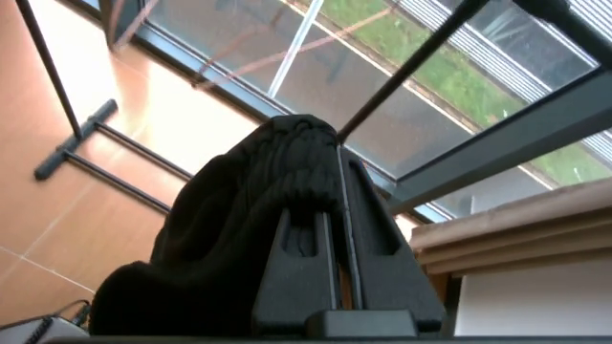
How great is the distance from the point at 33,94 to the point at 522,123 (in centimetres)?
179.0

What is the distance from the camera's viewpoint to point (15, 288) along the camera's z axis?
3.115ft

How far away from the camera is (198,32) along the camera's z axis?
133.8cm

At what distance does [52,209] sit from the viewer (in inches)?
41.64

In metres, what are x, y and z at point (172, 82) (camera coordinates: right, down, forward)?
(-0.602, -0.410, 1.403)

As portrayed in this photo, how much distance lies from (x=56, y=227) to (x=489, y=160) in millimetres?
1523

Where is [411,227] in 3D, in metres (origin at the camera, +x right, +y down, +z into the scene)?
(0.553, 0.287, 1.604)

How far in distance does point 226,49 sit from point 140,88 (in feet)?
1.348

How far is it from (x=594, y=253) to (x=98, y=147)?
185.4 cm

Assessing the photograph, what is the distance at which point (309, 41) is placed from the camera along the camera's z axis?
3.827 ft

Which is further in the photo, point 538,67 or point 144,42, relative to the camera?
point 144,42

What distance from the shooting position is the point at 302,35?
1154 millimetres

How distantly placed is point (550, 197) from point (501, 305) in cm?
53.8

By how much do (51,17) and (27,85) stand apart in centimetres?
35.4

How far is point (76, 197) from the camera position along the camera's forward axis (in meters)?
1.099

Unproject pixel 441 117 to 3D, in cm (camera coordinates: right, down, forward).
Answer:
(53.8, -21.9, 121.8)

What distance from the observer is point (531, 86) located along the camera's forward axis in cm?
99.5

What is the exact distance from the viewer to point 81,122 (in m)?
1.192

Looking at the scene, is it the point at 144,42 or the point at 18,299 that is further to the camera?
the point at 144,42

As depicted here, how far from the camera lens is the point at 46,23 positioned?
1289 mm
